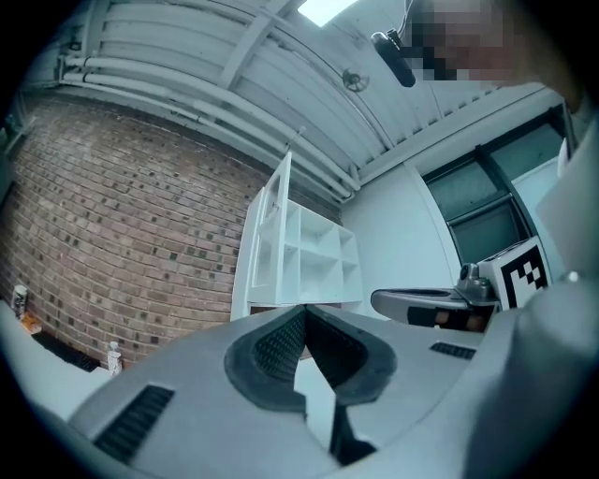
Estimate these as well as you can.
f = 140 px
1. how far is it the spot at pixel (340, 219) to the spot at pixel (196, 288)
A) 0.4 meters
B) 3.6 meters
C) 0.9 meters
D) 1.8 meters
D) 1.8 meters
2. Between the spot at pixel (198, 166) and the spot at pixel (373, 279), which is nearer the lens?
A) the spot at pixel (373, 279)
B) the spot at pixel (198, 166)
B) the spot at pixel (198, 166)
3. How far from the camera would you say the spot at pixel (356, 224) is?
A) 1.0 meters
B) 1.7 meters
B) 1.7 meters
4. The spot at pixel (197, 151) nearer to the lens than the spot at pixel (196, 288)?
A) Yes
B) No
B) No
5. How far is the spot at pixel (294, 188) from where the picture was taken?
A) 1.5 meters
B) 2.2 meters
A) 1.5 meters
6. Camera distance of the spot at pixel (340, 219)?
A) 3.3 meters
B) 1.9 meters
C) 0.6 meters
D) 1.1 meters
B) 1.9 meters
